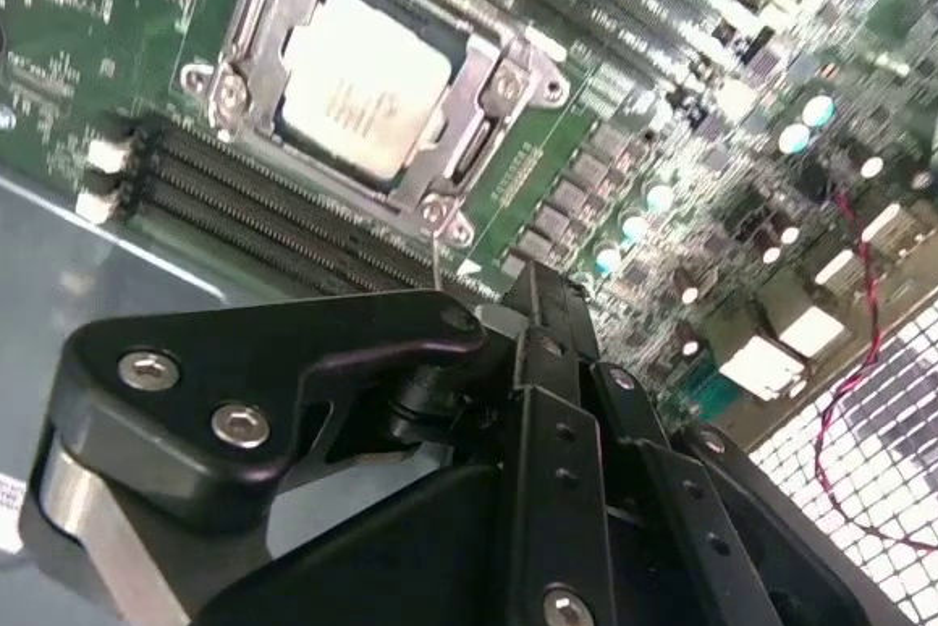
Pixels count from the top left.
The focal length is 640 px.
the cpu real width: 0.044 m
